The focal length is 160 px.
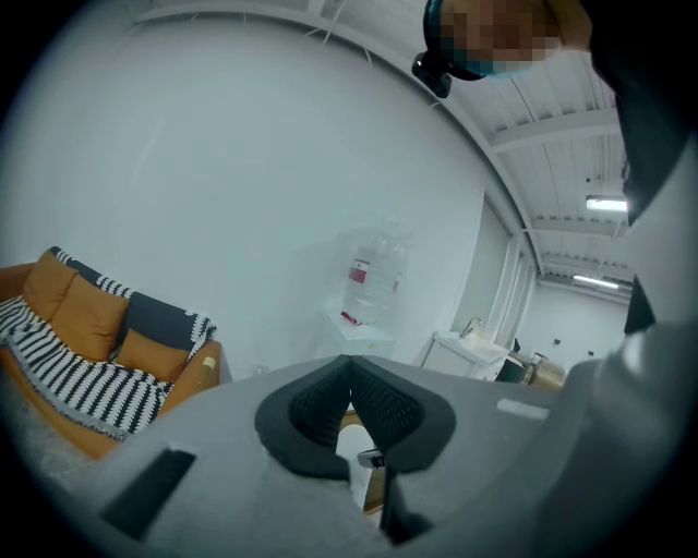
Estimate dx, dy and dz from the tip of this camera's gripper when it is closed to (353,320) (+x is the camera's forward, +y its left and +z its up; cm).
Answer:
(65.4, -1.2, -15.6)

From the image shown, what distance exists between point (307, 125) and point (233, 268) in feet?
2.860

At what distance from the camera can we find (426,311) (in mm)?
1273

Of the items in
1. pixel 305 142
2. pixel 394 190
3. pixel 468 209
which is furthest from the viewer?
pixel 468 209

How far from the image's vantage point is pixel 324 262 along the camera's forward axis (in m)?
0.882

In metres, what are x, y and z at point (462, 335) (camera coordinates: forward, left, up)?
(1.558, -1.253, -0.647)

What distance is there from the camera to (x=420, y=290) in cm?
120.0

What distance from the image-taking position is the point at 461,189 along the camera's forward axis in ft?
4.141

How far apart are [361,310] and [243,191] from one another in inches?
32.18

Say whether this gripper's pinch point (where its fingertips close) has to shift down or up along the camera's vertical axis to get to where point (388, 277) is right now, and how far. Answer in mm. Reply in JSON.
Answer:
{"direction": "up", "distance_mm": 51}

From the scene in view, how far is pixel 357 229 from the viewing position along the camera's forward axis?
921mm

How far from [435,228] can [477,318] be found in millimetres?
1140

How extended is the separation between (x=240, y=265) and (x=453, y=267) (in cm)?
159.6

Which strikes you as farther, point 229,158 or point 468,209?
point 468,209

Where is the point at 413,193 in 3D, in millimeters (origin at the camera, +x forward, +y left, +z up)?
(1040, -450, 587)

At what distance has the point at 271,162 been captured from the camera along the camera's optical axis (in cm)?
69.2

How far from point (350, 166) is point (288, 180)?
0.365m

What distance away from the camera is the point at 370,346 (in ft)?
2.345

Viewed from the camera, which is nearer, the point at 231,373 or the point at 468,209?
the point at 231,373

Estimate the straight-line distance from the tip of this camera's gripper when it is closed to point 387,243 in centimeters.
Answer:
70.0

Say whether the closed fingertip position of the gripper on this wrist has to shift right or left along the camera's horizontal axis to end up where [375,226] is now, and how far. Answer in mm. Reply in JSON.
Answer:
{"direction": "right", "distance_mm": 149}

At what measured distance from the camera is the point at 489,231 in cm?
182.1

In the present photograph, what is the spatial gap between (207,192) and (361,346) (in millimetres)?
1040

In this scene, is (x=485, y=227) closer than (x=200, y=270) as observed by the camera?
No

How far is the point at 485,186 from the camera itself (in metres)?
1.554

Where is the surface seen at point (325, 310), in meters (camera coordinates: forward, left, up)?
(0.928, 0.139, -0.191)

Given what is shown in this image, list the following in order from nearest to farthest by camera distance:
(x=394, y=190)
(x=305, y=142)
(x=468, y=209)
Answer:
(x=305, y=142), (x=394, y=190), (x=468, y=209)
